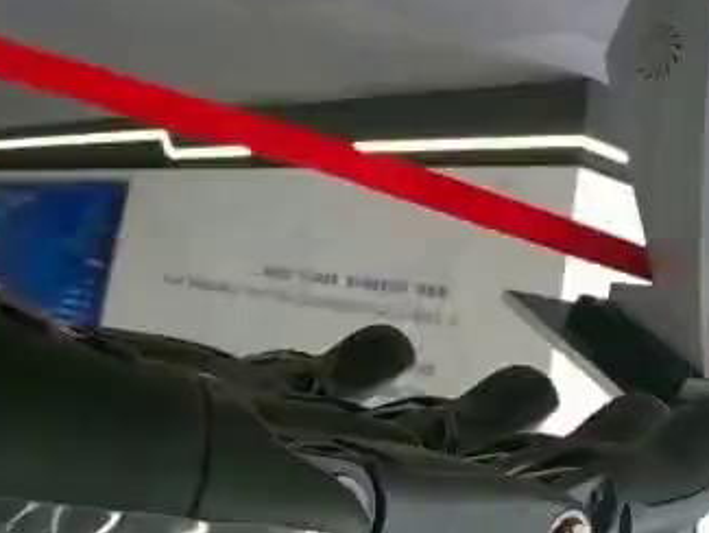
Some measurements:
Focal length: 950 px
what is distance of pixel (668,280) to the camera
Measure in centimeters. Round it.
about 125 cm
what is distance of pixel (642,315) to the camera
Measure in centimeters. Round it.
about 128 cm
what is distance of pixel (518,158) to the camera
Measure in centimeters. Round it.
about 323 cm
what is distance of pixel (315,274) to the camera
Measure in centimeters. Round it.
about 342 cm
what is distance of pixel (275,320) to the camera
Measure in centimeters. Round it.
about 353 cm
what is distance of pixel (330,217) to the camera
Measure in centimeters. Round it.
about 343 cm
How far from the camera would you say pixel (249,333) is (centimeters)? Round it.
about 361 cm
